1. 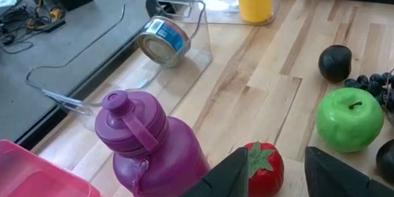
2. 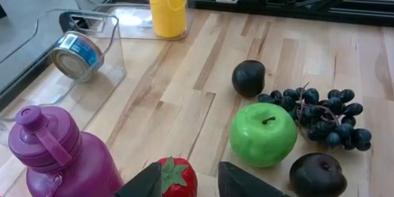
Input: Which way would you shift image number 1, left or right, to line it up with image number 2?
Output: left
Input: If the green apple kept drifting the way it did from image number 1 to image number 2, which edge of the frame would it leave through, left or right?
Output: left
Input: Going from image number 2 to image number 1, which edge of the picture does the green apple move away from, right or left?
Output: left
